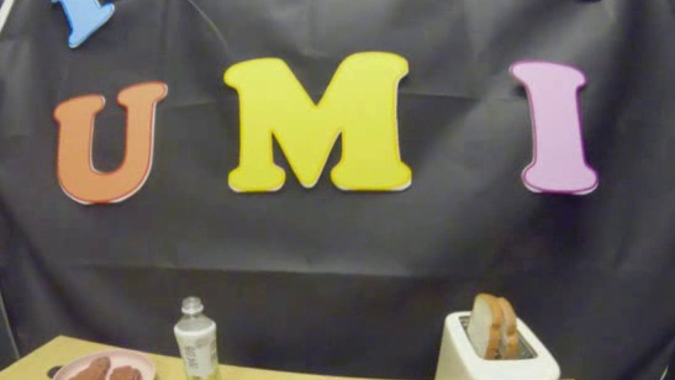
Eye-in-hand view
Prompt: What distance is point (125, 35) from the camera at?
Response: Its depth is about 73 cm.

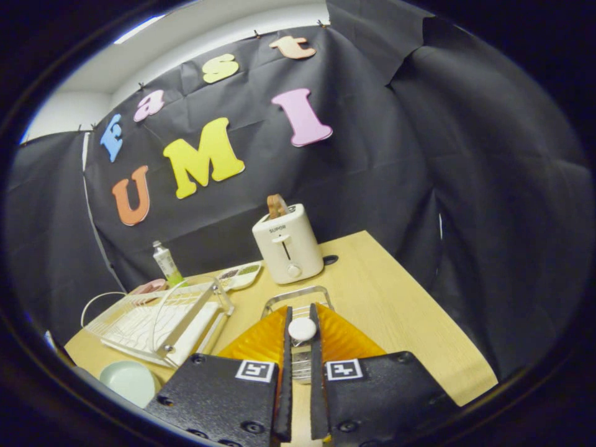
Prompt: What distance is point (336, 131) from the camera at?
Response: Its depth is about 66 cm.

